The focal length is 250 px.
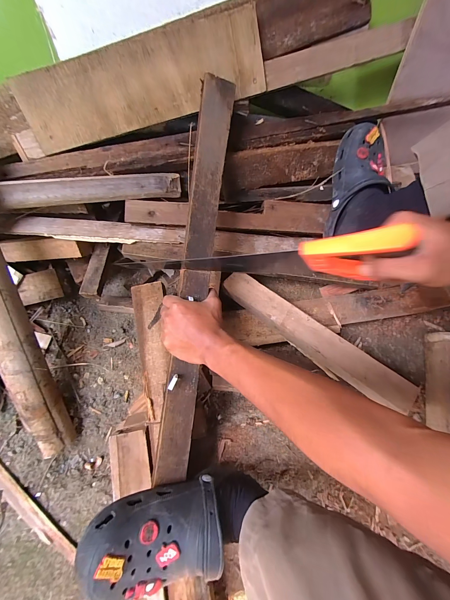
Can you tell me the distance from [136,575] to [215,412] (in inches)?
10.29

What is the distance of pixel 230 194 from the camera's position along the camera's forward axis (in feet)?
1.69

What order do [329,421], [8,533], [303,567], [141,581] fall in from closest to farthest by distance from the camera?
[329,421], [303,567], [141,581], [8,533]

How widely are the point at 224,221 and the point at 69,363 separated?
44.1 centimetres

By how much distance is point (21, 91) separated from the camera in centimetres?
42.3

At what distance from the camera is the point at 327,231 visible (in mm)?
517

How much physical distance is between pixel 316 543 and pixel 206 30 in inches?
28.17

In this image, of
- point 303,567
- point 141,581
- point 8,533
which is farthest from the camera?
point 8,533

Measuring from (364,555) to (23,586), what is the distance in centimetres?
57.3

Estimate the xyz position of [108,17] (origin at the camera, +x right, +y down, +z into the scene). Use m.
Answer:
(-0.198, -0.480, 0.430)

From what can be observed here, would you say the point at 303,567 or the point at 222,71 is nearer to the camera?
the point at 303,567

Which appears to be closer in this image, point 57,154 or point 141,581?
point 141,581

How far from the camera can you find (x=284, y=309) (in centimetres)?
50.3

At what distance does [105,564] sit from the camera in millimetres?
266

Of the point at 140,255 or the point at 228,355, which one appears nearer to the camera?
the point at 228,355

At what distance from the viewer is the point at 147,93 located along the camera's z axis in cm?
45.5

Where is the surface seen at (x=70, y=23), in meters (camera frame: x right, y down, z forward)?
(-0.260, -0.466, 0.426)

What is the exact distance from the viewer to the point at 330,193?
1.797 feet

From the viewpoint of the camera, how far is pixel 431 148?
1.284ft

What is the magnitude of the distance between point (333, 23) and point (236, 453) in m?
0.84

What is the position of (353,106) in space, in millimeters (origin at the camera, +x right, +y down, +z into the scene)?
(303, -455, 595)

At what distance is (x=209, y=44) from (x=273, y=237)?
0.35m

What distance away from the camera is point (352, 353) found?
457 millimetres
